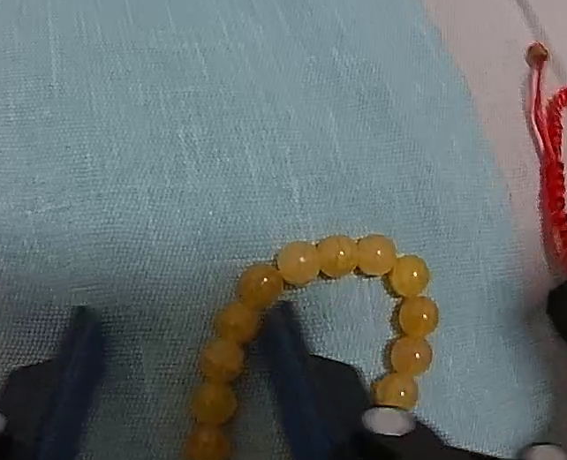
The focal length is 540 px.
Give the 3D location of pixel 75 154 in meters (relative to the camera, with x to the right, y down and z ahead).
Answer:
(-0.049, -0.018, 0.122)

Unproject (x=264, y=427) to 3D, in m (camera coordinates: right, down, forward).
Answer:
(-0.003, 0.043, 0.113)

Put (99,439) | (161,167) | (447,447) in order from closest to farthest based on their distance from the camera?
(447,447), (99,439), (161,167)

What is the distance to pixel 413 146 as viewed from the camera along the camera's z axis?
5.58 inches

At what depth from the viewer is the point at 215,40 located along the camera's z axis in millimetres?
140

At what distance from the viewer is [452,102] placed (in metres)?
0.150

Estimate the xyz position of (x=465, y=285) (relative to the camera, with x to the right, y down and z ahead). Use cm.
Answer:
(4.7, 1.4, 13.2)

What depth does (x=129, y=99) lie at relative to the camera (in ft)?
0.424

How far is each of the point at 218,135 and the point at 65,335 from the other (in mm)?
61

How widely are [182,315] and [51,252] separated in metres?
0.033

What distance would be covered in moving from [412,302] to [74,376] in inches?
3.05

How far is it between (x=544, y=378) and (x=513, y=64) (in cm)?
9.7

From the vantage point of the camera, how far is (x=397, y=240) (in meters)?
0.132

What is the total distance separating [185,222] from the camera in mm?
123

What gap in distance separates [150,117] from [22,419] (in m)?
0.080

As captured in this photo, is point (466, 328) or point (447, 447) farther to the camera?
point (466, 328)

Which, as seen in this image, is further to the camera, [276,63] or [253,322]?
[276,63]

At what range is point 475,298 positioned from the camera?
0.433ft

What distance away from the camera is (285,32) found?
0.146 meters

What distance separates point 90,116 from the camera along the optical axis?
126 millimetres

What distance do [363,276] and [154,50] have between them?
0.079 m

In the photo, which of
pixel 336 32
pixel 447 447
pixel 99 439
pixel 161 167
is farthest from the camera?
pixel 336 32

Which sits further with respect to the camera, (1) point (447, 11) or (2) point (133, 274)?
(1) point (447, 11)
